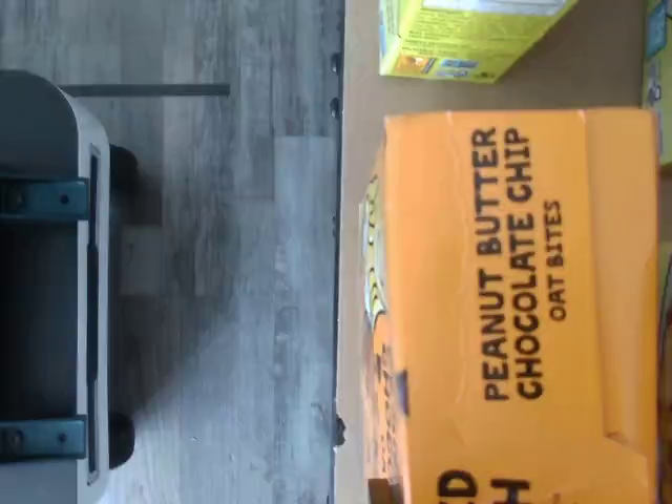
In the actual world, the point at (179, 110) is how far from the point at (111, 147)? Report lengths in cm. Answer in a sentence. The actual distance between the point at (179, 110) and the point at (111, 147) is close to 18.2 cm.
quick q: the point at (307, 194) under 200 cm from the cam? Yep.
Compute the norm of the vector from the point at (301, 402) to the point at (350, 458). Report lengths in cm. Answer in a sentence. Going straight from the point at (301, 402) to the point at (350, 458) covers 72.8 cm.
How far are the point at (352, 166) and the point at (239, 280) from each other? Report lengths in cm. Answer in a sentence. As the crow flies, the point at (352, 166) to the point at (239, 280) is 73.8 cm.
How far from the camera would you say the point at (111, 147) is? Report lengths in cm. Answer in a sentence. From where the picture was taken, the point at (111, 147) is about 83.9 cm away.
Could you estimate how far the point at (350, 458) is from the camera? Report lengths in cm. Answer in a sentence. Seen from the camera, the point at (350, 458) lies at a depth of 26.5 cm.
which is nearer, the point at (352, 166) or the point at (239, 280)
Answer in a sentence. Looking at the point at (352, 166) and the point at (239, 280), what sits nearer the lens is the point at (352, 166).
